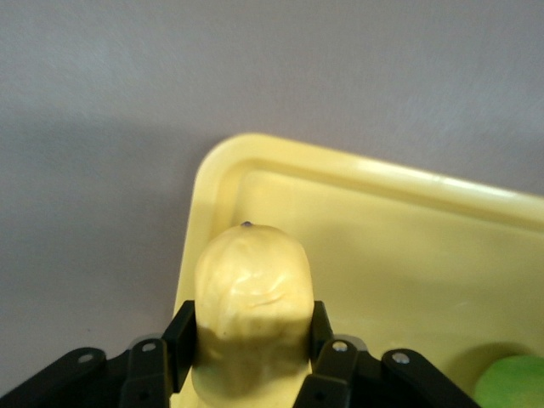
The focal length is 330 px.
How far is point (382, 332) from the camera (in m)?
0.25
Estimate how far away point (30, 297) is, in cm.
25.7
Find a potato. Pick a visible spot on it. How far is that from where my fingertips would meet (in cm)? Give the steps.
Where the fingertips would meet: pixel (253, 332), depth ≈ 16.4 cm
Potato: pixel (251, 290), depth ≈ 13.1 cm
Forward = object depth − fingertip depth = 13.1 − 16.4 = -3.3 cm
Right of the fingertips ≈ 0.1 cm
Down from the fingertips ≈ -2.9 cm
Straight-line distance = √(forward² + right² + down²) = √((-3.3)² + 0.1² + (-2.9)²) = 4.4 cm
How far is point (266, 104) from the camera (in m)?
0.22
